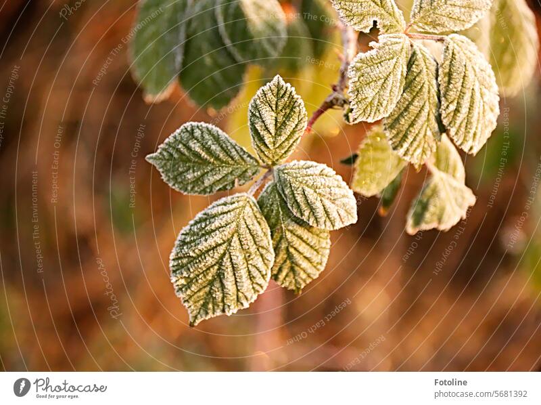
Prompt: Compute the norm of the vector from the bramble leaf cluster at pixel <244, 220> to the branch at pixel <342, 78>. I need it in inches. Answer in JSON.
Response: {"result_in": 2.8}

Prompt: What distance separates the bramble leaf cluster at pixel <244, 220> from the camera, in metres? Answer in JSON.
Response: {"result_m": 0.268}

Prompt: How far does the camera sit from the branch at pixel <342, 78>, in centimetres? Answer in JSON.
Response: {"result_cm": 29.5}

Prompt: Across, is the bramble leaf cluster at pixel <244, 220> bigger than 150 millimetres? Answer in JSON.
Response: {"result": false}

